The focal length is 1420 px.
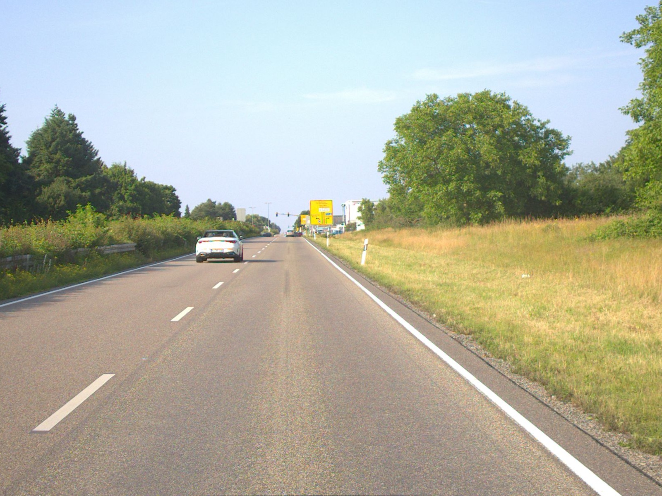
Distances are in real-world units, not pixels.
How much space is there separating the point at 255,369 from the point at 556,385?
128 inches

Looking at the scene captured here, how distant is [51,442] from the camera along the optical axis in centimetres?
991

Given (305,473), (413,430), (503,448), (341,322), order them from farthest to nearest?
(341,322) → (413,430) → (503,448) → (305,473)

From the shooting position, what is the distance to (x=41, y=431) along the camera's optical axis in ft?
34.1

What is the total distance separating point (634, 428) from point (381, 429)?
6.46 feet

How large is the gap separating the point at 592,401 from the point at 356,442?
10.8 ft

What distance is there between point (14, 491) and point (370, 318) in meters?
15.2

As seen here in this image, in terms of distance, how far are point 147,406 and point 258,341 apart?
6788 millimetres

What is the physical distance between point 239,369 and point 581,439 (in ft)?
17.9

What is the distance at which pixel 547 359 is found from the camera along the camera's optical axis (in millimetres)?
16323

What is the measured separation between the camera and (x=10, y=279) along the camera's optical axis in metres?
29.2

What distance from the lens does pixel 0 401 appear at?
1211cm

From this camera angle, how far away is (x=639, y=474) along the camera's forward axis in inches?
351

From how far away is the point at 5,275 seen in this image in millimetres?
31417

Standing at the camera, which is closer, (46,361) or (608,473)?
(608,473)

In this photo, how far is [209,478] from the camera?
338 inches

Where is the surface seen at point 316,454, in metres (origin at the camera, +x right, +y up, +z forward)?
(-0.10, -1.38, 9.56)

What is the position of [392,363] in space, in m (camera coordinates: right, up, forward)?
(0.68, -1.28, 15.77)

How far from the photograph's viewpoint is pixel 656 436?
1065cm

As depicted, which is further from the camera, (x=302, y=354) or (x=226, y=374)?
(x=302, y=354)

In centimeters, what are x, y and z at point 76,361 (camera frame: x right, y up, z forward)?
(-283, -125, 1572)

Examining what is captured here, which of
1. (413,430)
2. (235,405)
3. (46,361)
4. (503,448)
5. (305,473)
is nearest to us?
(305,473)

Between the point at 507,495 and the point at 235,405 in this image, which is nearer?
the point at 507,495
